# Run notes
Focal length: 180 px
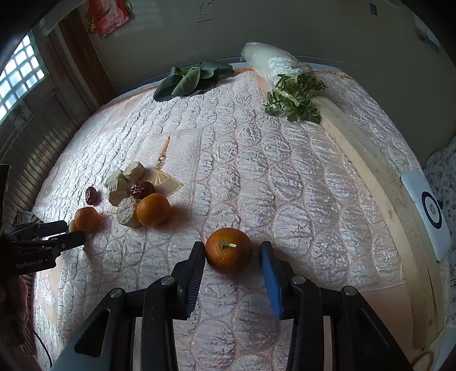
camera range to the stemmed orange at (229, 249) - 0.106 m.
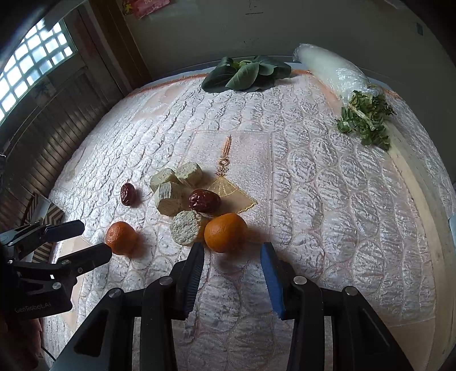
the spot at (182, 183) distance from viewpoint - 0.171 m.
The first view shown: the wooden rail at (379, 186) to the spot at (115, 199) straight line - 0.262 m.
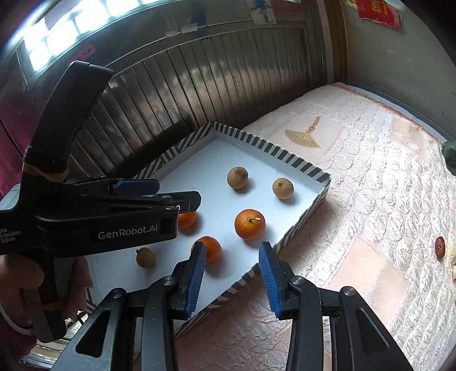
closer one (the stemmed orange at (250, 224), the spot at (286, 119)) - The stemmed orange at (250, 224).
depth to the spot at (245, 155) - 0.263 m.
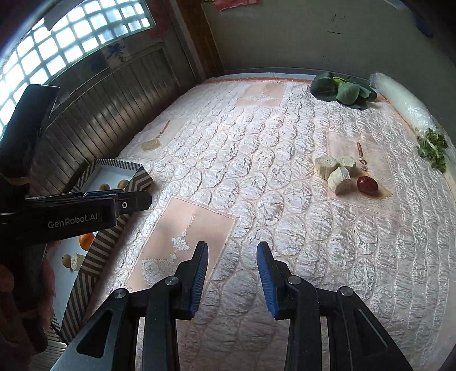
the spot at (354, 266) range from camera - 0.124 m.
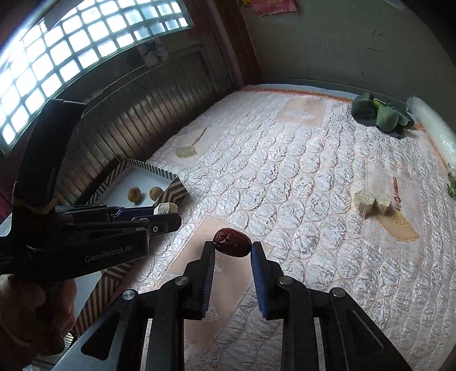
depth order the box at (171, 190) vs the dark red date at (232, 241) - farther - The box.
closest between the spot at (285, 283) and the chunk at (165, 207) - The spot at (285, 283).
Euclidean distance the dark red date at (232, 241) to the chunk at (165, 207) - 0.092 m.
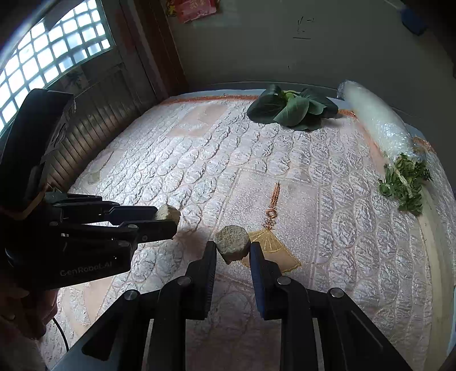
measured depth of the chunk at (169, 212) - 0.155 m.
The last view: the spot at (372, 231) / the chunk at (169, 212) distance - 0.209 m.
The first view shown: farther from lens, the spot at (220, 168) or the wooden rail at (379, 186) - The spot at (220, 168).
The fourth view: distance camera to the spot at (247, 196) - 0.198 m.
